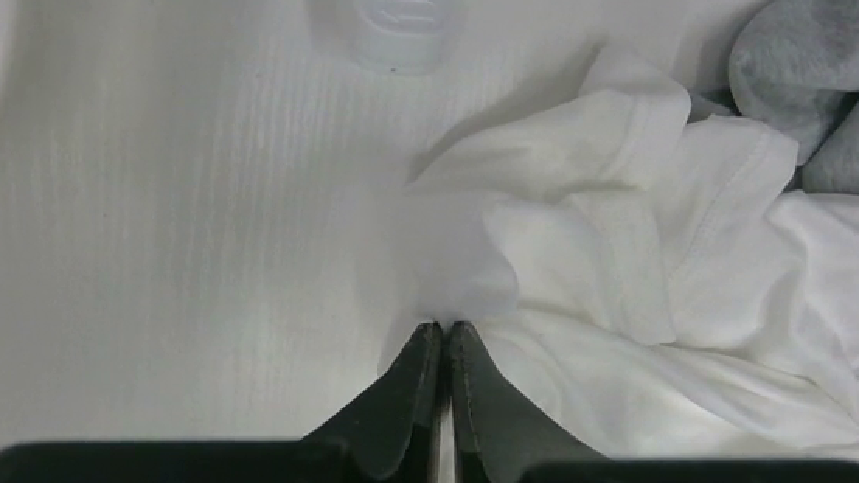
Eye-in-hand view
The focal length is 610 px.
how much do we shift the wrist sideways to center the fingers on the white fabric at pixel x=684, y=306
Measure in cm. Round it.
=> right by 9 centimetres
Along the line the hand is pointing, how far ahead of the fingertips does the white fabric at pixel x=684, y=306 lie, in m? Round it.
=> 0.05 metres
